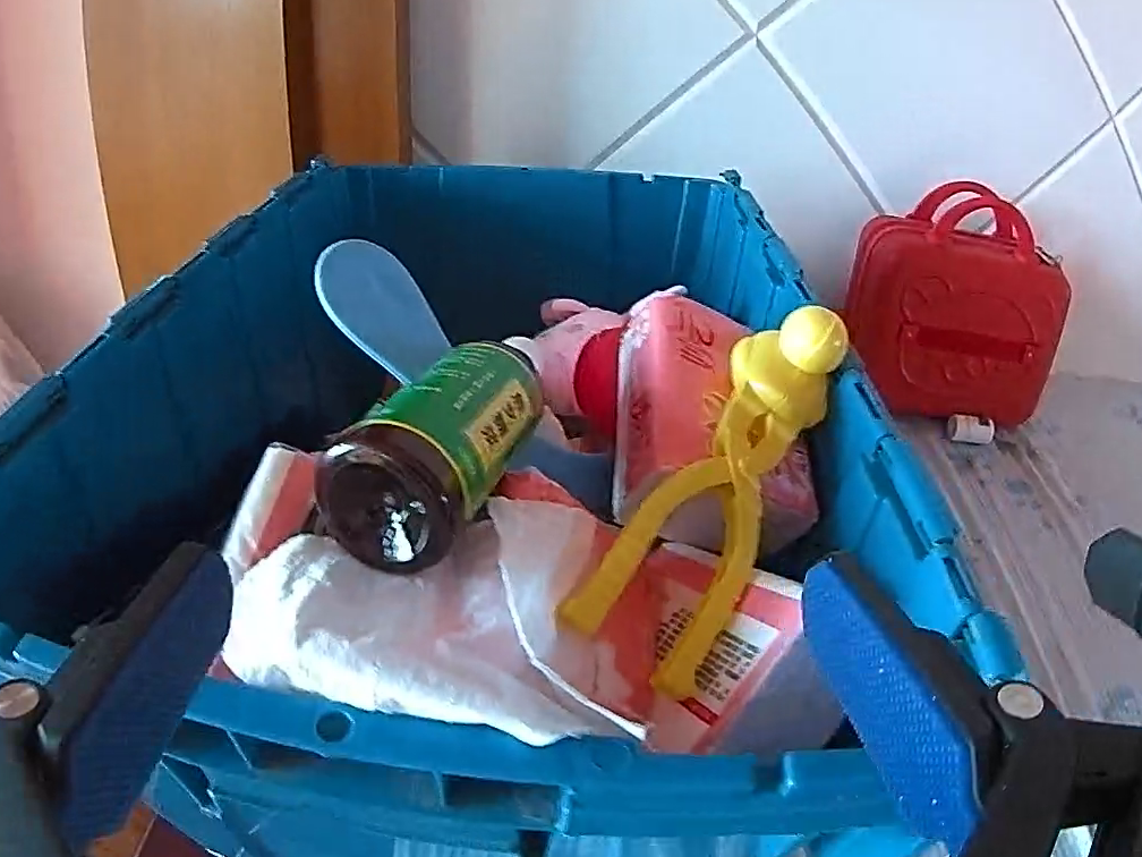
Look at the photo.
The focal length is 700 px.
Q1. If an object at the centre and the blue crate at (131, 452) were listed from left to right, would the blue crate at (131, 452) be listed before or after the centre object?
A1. before

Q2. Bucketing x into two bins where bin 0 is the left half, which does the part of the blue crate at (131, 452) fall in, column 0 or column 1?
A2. column 0

